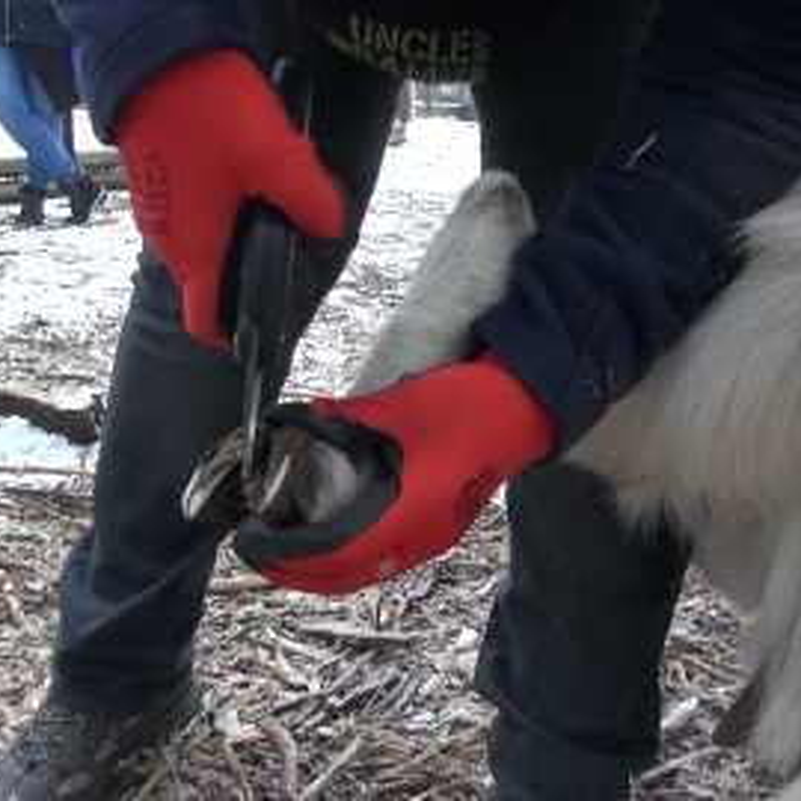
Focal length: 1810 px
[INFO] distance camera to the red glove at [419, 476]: 112cm
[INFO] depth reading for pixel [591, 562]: 139cm
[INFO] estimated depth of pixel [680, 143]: 120cm
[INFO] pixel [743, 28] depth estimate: 120cm
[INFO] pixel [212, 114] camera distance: 117cm
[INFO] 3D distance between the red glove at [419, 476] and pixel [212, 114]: 27cm
